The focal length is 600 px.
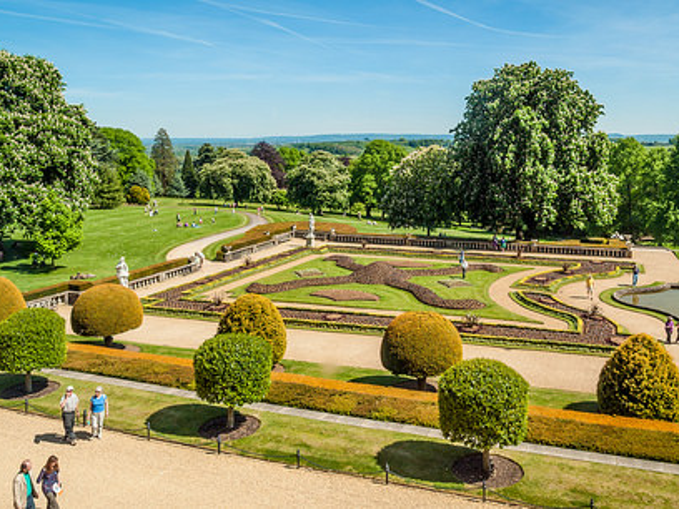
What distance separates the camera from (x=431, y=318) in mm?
21159

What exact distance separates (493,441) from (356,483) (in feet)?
11.7

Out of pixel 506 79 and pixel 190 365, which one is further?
pixel 506 79

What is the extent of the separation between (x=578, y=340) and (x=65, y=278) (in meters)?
38.6

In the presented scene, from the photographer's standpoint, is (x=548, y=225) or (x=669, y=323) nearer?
(x=669, y=323)

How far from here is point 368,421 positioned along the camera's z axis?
19.1 metres

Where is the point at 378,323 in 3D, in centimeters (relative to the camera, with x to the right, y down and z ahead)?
(211, 364, 3176)

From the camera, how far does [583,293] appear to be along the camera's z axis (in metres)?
38.2

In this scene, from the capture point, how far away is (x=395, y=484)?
588 inches

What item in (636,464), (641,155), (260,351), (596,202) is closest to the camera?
(636,464)

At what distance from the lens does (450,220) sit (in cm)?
6169

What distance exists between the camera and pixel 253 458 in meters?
16.9

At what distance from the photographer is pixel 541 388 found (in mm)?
22213

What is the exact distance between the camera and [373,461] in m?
16.2

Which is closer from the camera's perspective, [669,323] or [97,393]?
[97,393]

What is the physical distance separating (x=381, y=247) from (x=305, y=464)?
4152 cm

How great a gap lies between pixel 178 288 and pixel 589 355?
88.5 feet

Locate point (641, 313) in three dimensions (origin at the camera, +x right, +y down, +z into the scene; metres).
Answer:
(17.36, 3.41, 32.86)

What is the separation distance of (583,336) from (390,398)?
1305cm

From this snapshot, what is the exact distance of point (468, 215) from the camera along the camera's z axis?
55959mm

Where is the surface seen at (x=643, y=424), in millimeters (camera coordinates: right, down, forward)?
(8612, 4856, 16203)

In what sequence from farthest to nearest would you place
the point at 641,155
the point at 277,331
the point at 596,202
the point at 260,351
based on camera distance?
the point at 641,155
the point at 596,202
the point at 277,331
the point at 260,351

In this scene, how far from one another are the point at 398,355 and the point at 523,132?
34.8m
